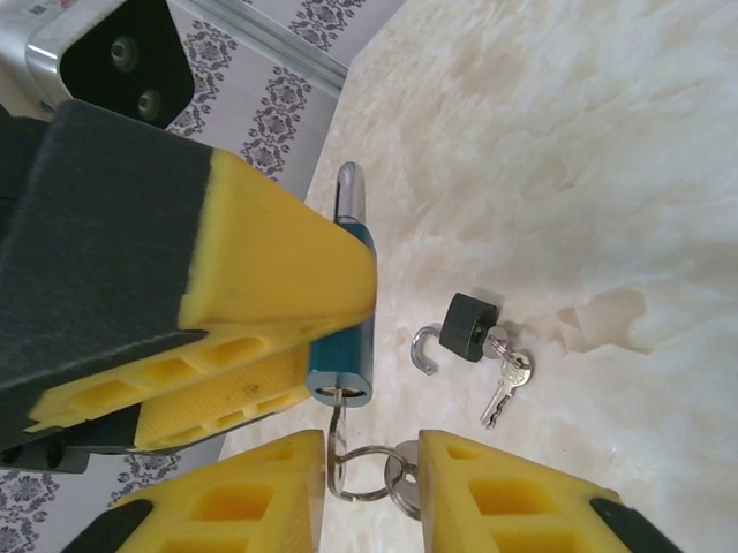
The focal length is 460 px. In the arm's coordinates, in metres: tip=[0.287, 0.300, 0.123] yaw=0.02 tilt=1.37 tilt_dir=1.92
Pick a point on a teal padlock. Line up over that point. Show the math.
Teal padlock: at (344, 339)
Spot straight below the gripper: (372, 452)
Gap right in the picture ≈ 0.011 m, ignoring height (the point only appears left of the landing spot because of the viewpoint)
Gap up in the picture ≈ 0.017 m
Picture right, in the arm's axes = (cos(yaw), sin(yaw)) = (cos(0.02), sin(0.02)) = (1.000, 0.020)
Picture up, in the arm's axes = (-sin(yaw), cos(yaw)) = (-0.020, 1.000)
Move = gap right × picture right + gap up × picture up = 0.011 × (1.000, 0.020) + 0.017 × (-0.020, 1.000) = (0.011, 0.017) m
Goal = tip + move = (0.287, 0.300) + (0.011, 0.017) = (0.298, 0.317) m
Distance to move = √(0.011² + 0.017²) = 0.02025 m
Lined up to begin with (within 0.02 m)? 0.02025 ≥ 0.02, so no
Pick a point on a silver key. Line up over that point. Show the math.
Silver key: at (337, 430)
Spot straight below the gripper: (372, 452)
Gap right in the picture ≈ -0.008 m
Gap up in the picture ≈ 0.007 m
Picture right, in the arm's axes = (cos(yaw), sin(yaw)) = (cos(0.02), sin(0.02)) = (1.000, 0.020)
Picture up, in the arm's axes = (-sin(yaw), cos(yaw)) = (-0.020, 1.000)
Move = gap right × picture right + gap up × picture up = -0.008 × (1.000, 0.020) + 0.007 × (-0.020, 1.000) = (-0.008, 0.007) m
Goal = tip + move = (0.287, 0.300) + (-0.008, 0.007) = (0.279, 0.307) m
Distance to move = √((-0.008)² + 0.007²) = 0.011 m
Lined up to begin with (within 0.02 m)? 0.011 < 0.02, so yes
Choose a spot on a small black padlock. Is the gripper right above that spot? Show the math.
Small black padlock: at (467, 326)
Spot straight below the gripper: (372, 452)
Gap right in the picture ≈ -0.056 m, ignoring height (the point only appears right of the landing spot because of the viewpoint)
Gap up in the picture ≈ 0.105 m
Picture right, in the arm's axes = (cos(yaw), sin(yaw)) = (cos(0.02), sin(0.02)) = (1.000, 0.020)
Picture up, in the arm's axes = (-sin(yaw), cos(yaw)) = (-0.020, 1.000)
Move = gap right × picture right + gap up × picture up = -0.056 × (1.000, 0.020) + 0.105 × (-0.020, 1.000) = (-0.058, 0.104) m
Goal = tip + move = (0.287, 0.300) + (-0.058, 0.104) = (0.229, 0.404) m
Distance to move = √((-0.058)² + 0.104²) = 0.119 m
Lined up (within 0.02 m)? 0.119 ≥ 0.02, so no
